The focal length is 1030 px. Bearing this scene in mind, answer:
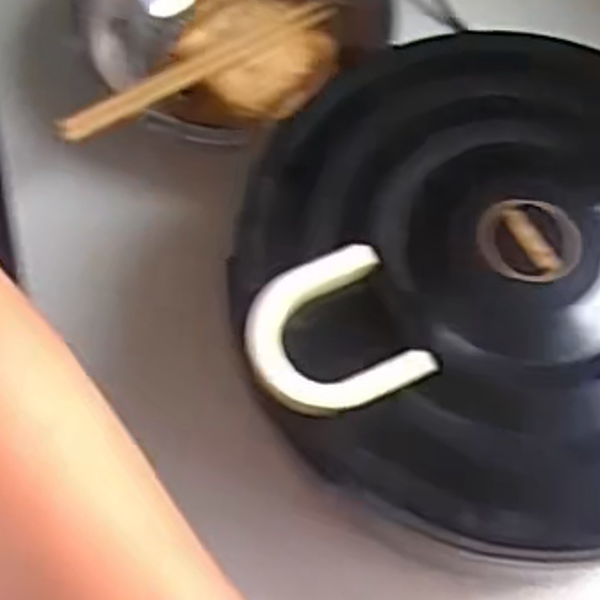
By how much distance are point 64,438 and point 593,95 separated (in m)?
0.370

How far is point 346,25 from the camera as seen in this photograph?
2.434 feet

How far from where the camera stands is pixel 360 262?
0.534 metres

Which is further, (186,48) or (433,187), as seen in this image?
(186,48)

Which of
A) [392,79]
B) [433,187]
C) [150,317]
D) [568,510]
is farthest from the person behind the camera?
[150,317]

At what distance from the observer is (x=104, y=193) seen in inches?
27.94

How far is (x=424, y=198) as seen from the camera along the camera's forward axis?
1.783 ft

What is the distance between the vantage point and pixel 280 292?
520mm

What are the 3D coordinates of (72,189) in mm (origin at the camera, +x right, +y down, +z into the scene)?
(-157, -76, 716)

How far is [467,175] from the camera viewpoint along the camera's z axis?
54.8cm

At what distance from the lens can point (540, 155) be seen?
568 mm

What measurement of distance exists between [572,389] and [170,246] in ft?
0.949

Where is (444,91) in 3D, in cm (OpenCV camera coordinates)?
(8.3, -11.9, 58.4)

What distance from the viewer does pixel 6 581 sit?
0.410 meters

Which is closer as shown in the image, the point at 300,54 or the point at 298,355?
the point at 298,355

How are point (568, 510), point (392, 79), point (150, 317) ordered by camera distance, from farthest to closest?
1. point (150, 317)
2. point (392, 79)
3. point (568, 510)

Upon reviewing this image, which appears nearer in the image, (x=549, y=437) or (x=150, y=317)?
(x=549, y=437)

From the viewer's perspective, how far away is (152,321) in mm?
670

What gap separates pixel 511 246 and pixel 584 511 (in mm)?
131

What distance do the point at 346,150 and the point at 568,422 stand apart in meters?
0.204

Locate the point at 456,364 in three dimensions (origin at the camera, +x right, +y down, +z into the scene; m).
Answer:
(0.076, 0.030, 0.508)

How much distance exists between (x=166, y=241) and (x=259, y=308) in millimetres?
182

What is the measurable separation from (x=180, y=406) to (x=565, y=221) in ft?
0.848
